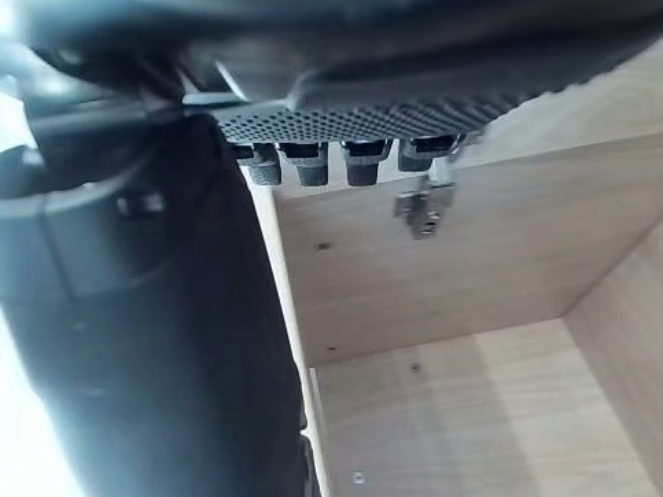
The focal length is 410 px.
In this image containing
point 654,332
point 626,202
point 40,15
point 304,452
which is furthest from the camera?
point 654,332

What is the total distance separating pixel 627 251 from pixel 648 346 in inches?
4.24

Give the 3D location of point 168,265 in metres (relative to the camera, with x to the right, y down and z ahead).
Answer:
(-0.020, 0.002, 0.049)

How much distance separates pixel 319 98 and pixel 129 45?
2.5 centimetres

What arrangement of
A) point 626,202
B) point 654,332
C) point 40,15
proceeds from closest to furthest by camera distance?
point 40,15 → point 626,202 → point 654,332

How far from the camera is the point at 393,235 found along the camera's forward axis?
0.318 m

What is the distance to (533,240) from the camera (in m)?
0.351

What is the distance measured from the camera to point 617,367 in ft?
1.481

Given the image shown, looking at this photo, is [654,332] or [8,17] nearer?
[8,17]

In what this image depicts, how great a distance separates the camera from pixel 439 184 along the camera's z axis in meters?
0.279

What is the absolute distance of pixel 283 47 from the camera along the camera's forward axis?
5.0 cm

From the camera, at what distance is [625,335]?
437mm

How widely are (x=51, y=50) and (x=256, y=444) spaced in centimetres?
6.2

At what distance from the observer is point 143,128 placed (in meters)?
0.051

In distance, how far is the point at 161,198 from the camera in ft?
0.160

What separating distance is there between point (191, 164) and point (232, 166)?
1.2 centimetres

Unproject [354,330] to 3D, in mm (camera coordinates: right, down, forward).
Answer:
(24, 84, 428)

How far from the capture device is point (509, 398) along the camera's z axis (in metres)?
0.478

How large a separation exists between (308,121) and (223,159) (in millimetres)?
23

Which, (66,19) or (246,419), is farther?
(246,419)

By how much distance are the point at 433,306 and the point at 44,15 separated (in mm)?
401

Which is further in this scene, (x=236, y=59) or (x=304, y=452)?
(x=304, y=452)

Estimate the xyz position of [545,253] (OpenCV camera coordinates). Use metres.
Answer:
(0.187, 0.004, 0.368)
